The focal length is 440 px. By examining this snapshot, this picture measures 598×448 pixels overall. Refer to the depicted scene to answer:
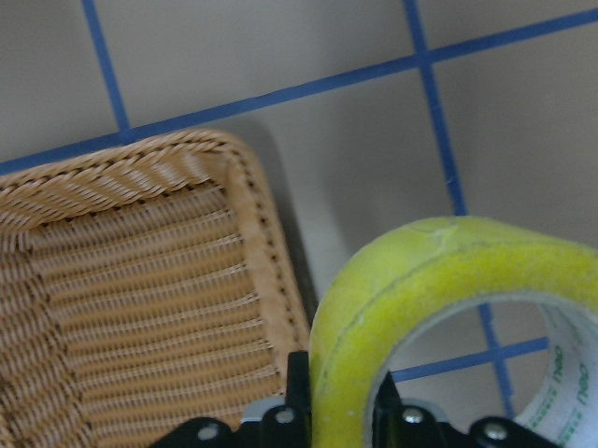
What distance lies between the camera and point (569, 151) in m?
0.34

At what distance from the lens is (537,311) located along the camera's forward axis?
0.36 m

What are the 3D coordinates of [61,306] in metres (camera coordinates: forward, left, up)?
(0.376, 0.212, -0.073)

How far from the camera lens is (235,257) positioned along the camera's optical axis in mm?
363

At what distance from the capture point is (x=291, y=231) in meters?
0.37

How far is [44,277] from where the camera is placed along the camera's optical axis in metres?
0.37

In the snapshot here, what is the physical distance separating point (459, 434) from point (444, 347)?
0.29 m

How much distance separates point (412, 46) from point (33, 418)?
16.79 inches

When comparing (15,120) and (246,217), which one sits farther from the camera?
(15,120)

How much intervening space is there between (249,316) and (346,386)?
10.15 inches

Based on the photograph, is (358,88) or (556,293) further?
(358,88)

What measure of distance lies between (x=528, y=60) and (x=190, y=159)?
26.4 centimetres

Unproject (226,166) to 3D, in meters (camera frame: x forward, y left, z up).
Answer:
(0.316, 0.058, 0.041)

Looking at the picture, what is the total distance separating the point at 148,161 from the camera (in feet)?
0.99

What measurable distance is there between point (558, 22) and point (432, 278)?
1.014 feet

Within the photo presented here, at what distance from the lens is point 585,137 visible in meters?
0.34

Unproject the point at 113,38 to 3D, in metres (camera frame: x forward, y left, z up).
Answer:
(0.351, 0.155, 0.148)

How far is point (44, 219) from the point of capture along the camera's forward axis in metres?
0.36

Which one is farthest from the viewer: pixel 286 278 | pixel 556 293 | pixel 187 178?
pixel 187 178

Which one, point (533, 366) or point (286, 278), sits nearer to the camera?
point (286, 278)

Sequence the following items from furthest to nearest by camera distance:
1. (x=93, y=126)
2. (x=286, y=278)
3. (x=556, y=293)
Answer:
(x=93, y=126)
(x=286, y=278)
(x=556, y=293)

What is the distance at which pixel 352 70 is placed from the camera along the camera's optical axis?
1.123ft

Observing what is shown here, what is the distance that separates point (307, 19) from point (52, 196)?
234 millimetres
